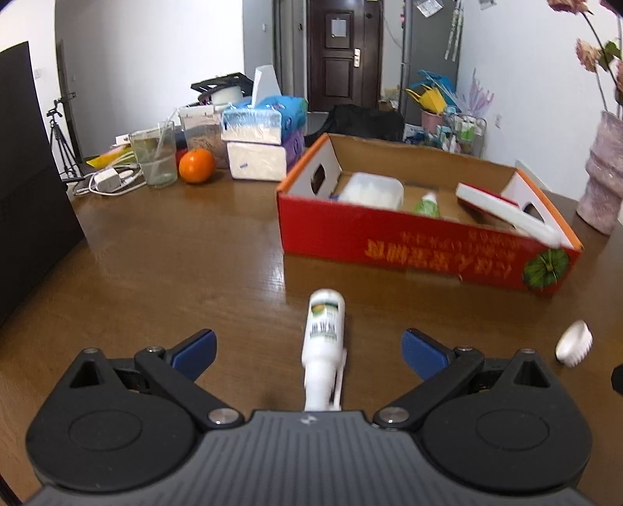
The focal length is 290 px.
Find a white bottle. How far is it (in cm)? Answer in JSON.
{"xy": [323, 357], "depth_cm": 18.6}
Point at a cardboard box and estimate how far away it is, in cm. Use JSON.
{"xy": [472, 246], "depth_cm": 24.2}
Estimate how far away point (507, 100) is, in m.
1.226
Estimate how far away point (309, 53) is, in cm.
373.8
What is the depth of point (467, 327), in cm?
22.8
